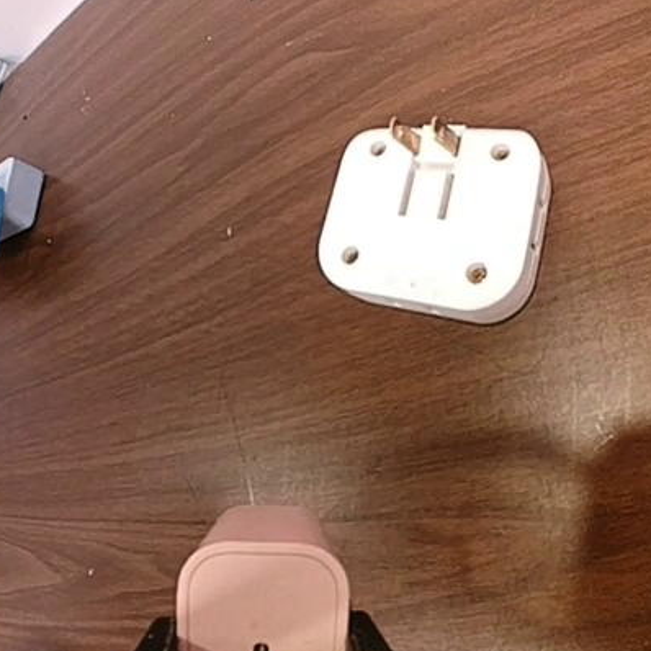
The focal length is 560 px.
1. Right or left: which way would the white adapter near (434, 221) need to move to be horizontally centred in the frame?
left
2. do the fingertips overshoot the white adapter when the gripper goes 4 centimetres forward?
no
